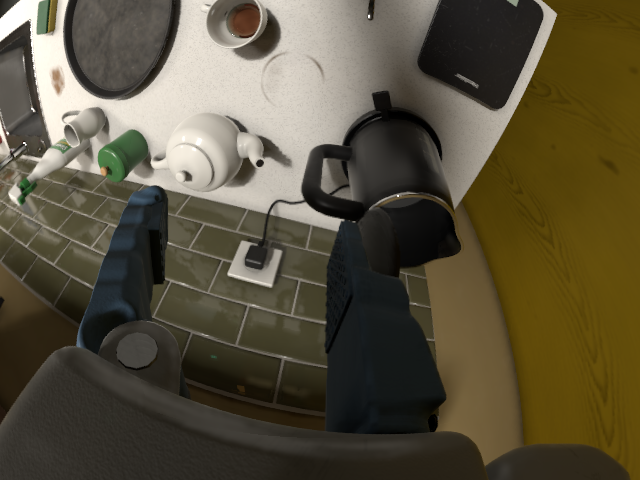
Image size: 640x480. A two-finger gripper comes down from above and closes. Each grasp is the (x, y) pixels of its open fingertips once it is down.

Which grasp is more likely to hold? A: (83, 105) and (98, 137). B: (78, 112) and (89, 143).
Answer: B

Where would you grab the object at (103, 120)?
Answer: [[76, 112], [90, 140]]

